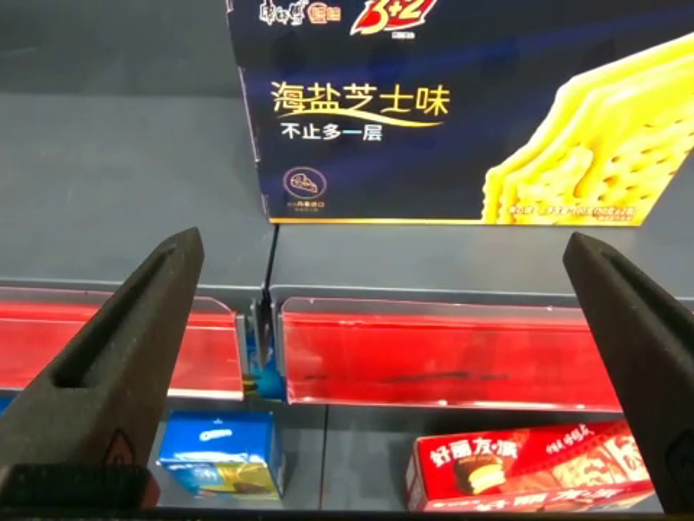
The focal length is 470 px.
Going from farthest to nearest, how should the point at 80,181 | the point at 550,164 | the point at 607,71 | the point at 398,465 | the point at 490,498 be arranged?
the point at 398,465, the point at 490,498, the point at 80,181, the point at 550,164, the point at 607,71

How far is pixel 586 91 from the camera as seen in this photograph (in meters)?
0.155

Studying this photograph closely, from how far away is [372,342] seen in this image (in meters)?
0.182

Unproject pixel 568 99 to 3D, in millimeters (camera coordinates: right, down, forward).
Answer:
(75, -54, 157)

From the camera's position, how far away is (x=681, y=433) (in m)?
0.079

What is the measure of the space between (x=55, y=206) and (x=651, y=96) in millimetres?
244

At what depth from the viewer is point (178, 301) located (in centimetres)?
10.5

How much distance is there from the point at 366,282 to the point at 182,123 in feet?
0.452

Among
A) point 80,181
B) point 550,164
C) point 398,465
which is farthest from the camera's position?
point 398,465

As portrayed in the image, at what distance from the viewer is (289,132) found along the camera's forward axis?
0.170 metres

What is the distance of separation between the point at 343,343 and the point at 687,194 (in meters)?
0.175

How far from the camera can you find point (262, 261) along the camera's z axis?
7.70 inches

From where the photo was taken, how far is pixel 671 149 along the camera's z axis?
0.562ft

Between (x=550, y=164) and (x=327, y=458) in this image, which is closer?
(x=550, y=164)

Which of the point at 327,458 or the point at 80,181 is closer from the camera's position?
the point at 80,181

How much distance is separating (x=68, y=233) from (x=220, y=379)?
9.2cm

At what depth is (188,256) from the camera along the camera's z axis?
11.1 centimetres

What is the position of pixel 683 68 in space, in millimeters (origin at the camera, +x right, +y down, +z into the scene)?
(107, -61, 148)

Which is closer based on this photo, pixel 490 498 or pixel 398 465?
pixel 490 498

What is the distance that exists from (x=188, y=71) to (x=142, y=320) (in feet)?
0.756

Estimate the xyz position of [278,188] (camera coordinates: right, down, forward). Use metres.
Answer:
(-0.028, -0.029, 0.190)

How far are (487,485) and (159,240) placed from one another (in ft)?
1.130

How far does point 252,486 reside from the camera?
1.462 ft
